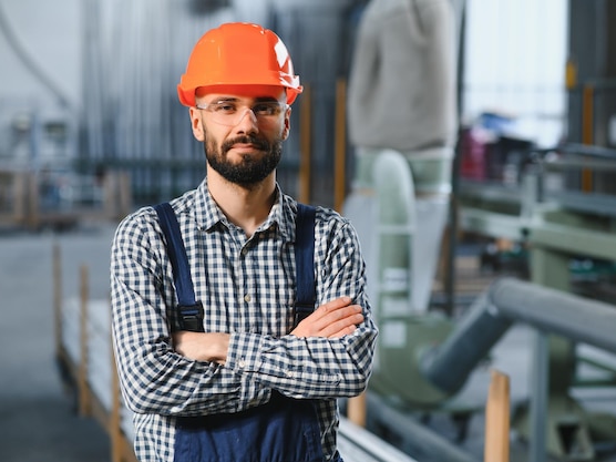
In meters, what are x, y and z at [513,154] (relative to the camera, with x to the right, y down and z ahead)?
(2.74, -1.02, 13.21)

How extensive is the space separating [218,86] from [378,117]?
4.48 metres

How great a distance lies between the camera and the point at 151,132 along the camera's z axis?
17416 mm

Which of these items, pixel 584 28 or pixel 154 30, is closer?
pixel 584 28

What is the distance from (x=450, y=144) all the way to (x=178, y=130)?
39.2ft

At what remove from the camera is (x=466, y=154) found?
13.5 metres

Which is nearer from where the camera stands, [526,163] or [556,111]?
[526,163]

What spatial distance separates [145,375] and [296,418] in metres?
0.28

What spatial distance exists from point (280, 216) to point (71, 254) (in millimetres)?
10829

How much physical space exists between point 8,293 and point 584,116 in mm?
5714

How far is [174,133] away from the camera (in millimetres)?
17426

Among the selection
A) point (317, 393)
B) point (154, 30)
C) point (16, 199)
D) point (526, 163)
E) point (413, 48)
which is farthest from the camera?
point (154, 30)

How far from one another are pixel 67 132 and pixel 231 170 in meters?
14.9

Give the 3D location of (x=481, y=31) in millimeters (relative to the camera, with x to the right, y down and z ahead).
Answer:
(2660, -3060, 15229)

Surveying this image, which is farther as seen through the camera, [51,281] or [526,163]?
[51,281]

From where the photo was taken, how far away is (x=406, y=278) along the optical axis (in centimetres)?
577

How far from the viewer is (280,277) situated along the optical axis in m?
1.82

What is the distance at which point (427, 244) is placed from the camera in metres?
5.90

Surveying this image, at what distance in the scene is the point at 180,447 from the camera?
5.73 ft

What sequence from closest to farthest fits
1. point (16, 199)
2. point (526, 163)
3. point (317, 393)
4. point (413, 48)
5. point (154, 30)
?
point (317, 393) < point (413, 48) < point (526, 163) < point (16, 199) < point (154, 30)

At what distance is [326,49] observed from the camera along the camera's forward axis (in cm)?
1775

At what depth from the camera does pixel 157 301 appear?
5.83 feet

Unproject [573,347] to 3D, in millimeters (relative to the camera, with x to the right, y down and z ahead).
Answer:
(1407, 617, 5258)
